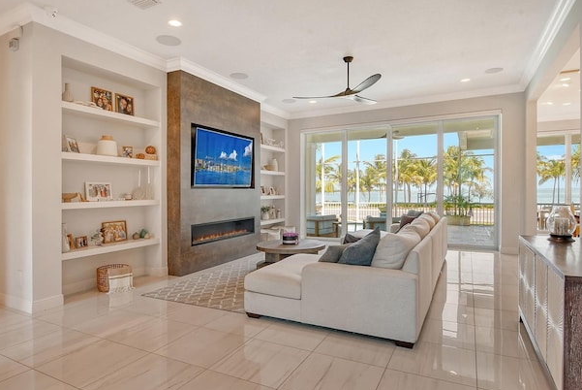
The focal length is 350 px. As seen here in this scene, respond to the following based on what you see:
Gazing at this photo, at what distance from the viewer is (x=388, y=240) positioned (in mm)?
2885

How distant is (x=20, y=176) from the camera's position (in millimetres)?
3543

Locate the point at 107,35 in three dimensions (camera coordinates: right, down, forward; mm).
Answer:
(-2141, -1863, 4101)

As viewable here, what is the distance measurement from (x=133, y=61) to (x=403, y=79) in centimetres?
415

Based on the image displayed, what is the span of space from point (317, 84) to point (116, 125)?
3.31 m

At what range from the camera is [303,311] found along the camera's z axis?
3043 millimetres

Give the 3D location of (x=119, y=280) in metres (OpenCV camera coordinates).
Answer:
(-2.06, 1.03, 4.20)

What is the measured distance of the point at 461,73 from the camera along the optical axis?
5667 mm

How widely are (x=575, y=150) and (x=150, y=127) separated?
398 inches

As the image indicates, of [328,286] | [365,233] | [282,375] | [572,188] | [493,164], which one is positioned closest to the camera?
[282,375]

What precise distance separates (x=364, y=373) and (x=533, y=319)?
1325mm

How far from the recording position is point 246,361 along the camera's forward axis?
2447mm

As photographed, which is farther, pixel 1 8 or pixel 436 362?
pixel 1 8

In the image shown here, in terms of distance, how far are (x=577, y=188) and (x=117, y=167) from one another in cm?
1053

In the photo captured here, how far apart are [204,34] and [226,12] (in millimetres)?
609

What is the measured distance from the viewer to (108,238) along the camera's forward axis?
14.7ft

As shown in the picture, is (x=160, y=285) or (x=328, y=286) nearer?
(x=328, y=286)

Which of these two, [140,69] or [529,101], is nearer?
[140,69]

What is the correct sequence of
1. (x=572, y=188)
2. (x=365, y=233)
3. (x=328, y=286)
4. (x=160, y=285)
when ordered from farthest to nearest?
(x=572, y=188) > (x=365, y=233) > (x=160, y=285) > (x=328, y=286)

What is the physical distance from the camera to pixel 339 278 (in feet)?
9.38

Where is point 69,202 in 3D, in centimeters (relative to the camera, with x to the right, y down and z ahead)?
(-248, 8, 390)

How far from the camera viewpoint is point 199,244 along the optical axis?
527cm

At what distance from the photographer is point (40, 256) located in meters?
3.51
